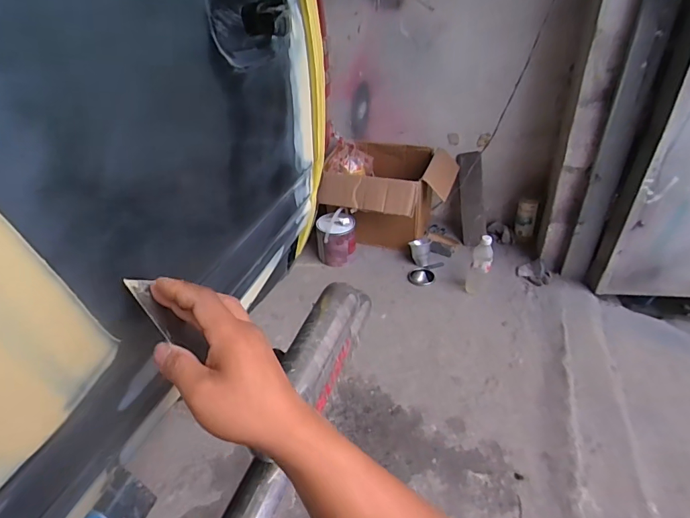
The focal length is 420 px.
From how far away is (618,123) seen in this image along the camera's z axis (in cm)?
131.0

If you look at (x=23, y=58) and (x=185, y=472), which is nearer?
(x=23, y=58)

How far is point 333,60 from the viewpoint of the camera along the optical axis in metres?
1.798

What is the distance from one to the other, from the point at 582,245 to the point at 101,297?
1.576m

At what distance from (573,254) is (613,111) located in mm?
482

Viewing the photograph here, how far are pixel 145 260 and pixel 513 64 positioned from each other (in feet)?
4.941

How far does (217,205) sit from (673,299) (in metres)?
1.805

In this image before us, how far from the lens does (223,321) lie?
0.297 m

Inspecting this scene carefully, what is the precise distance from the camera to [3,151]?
0.221 meters

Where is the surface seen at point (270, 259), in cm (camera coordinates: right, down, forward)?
(-10.9, 0.0, 59.8)

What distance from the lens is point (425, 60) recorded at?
1671mm

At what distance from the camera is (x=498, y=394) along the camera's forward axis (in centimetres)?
119.2

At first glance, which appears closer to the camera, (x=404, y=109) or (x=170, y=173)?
(x=170, y=173)

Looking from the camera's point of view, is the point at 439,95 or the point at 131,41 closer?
the point at 131,41

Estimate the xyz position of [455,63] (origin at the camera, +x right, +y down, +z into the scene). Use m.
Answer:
(0.423, -0.760, 1.675)

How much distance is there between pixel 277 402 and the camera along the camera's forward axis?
0.289 m

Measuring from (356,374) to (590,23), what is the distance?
1.244m

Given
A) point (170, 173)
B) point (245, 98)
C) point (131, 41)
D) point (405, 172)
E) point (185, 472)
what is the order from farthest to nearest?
point (405, 172)
point (185, 472)
point (245, 98)
point (170, 173)
point (131, 41)

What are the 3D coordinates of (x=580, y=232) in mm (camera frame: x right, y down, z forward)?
(792, -89, 1501)

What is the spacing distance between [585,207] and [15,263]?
5.196 feet

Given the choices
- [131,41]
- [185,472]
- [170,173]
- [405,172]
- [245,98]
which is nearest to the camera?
[131,41]

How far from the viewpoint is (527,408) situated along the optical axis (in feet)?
3.795

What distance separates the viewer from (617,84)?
50.34 inches
